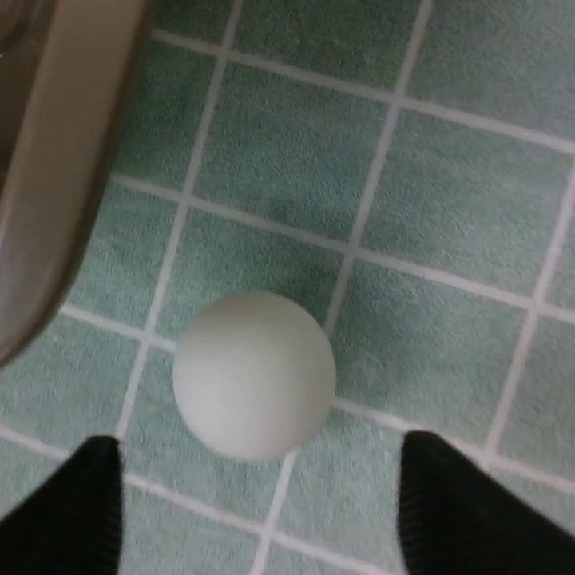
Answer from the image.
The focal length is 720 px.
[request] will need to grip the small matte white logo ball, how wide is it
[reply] 39 mm or so.
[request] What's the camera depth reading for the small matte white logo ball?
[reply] That's 167 mm.
